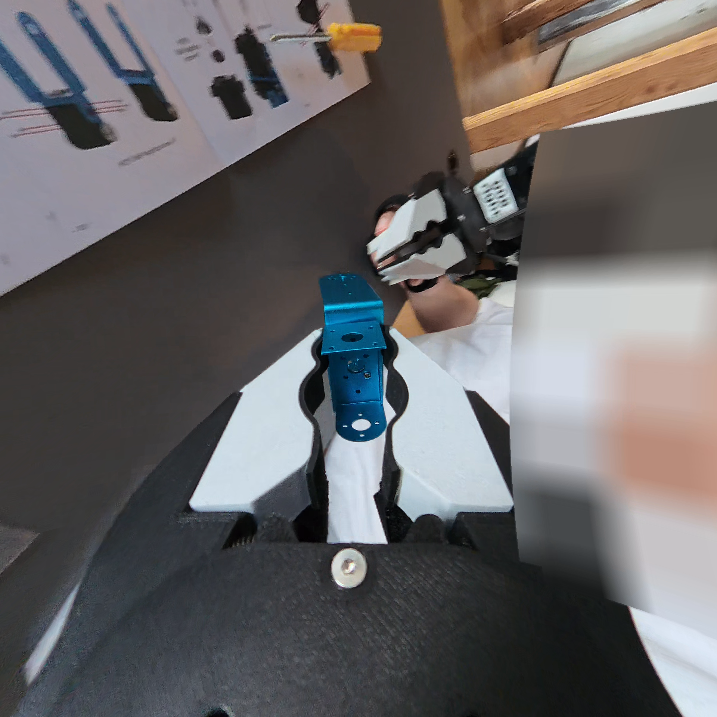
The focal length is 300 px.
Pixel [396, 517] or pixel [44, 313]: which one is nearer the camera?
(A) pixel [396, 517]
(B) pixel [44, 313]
B
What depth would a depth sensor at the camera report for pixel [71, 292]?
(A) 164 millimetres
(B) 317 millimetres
A
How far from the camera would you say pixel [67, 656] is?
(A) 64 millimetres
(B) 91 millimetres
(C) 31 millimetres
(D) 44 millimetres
D
